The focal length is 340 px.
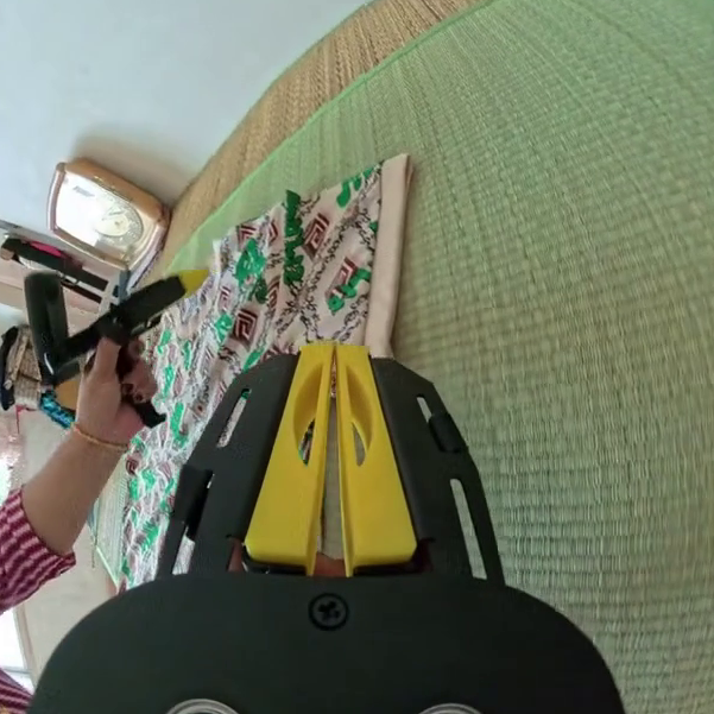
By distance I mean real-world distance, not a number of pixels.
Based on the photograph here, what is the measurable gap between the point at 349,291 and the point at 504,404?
0.16 meters

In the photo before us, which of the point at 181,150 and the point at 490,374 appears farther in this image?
the point at 181,150

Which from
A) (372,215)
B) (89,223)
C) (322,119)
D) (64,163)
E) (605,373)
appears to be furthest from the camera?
(89,223)

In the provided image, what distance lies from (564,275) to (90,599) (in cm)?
406.4

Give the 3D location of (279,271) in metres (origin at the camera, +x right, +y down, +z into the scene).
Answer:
(-0.084, -0.093, 0.354)

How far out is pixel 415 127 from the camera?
0.28m

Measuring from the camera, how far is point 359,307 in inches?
10.67

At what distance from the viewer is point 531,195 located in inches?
7.50

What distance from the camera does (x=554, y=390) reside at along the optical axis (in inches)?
6.34

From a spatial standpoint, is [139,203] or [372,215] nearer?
[372,215]

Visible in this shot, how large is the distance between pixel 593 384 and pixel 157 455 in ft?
2.04

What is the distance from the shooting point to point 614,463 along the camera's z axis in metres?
0.13

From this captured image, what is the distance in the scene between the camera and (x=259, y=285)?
0.38 m

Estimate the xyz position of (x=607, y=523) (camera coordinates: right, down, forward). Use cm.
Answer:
(12.2, 7.9, 12.5)

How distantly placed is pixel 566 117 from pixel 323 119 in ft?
1.11

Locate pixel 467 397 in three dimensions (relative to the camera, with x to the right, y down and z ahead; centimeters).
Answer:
(6.6, 2.4, 19.6)

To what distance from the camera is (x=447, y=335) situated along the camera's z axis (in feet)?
0.70

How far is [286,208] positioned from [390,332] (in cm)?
22.9

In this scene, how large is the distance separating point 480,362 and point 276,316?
0.733 feet

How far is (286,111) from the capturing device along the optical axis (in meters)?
0.51

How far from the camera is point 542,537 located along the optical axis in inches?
5.68

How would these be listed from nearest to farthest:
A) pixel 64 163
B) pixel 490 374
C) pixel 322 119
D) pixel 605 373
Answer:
pixel 605 373 → pixel 490 374 → pixel 322 119 → pixel 64 163
